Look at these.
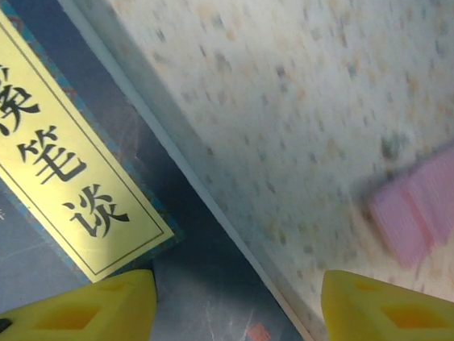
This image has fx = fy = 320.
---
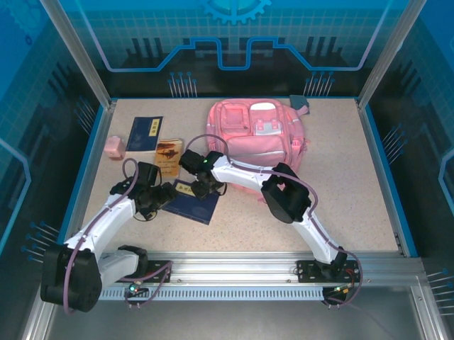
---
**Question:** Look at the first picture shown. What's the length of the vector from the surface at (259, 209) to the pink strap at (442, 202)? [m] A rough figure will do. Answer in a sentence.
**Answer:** From the surface at (259, 209) to the pink strap at (442, 202) it is 0.06 meters.

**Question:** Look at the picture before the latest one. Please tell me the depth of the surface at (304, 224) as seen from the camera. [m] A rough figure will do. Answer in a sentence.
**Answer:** In camera coordinates, the surface at (304, 224) has a depth of 0.10 meters.

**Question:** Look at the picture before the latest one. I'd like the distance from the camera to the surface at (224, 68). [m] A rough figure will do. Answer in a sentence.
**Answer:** From where the picture was taken, the surface at (224, 68) is about 0.09 meters away.

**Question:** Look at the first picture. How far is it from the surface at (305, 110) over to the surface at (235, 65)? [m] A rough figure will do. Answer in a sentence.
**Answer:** The distance from the surface at (305, 110) to the surface at (235, 65) is 0.02 meters.

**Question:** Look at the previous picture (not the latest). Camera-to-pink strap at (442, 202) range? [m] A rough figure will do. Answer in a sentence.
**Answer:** From the lens, the pink strap at (442, 202) is about 0.09 meters away.

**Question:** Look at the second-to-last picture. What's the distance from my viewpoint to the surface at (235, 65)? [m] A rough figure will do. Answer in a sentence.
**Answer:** In camera coordinates, the surface at (235, 65) has a depth of 0.09 meters.

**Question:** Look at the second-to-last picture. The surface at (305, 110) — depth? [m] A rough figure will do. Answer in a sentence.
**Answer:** From the lens, the surface at (305, 110) is about 0.09 meters away.

